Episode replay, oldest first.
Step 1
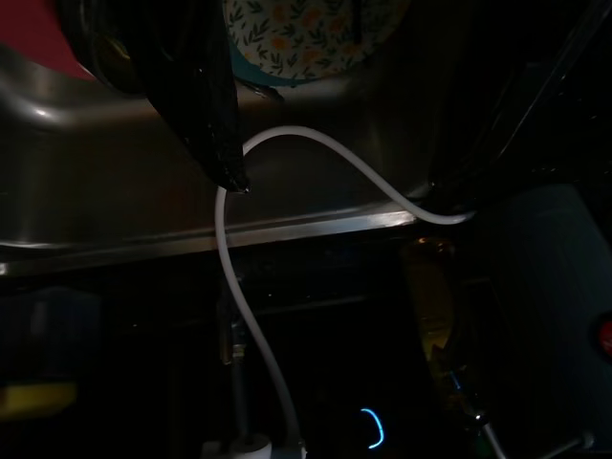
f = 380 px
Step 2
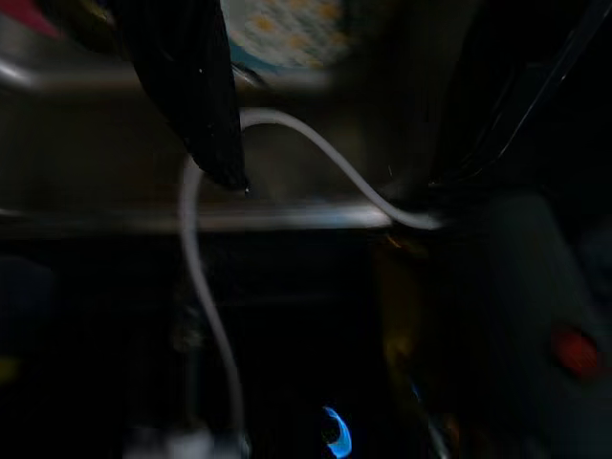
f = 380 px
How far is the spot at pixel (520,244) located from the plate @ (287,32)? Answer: 324 mm
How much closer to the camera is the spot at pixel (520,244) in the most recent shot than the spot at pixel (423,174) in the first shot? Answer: 58 mm
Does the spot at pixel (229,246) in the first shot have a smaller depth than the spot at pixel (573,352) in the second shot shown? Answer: No
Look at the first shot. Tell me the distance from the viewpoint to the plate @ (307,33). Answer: 404 mm
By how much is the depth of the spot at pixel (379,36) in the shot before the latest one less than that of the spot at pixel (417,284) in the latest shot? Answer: 76 mm
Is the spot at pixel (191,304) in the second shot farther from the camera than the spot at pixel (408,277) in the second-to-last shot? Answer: No
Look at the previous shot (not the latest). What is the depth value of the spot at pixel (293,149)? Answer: 483 mm
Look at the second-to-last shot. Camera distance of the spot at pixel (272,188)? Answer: 472 mm
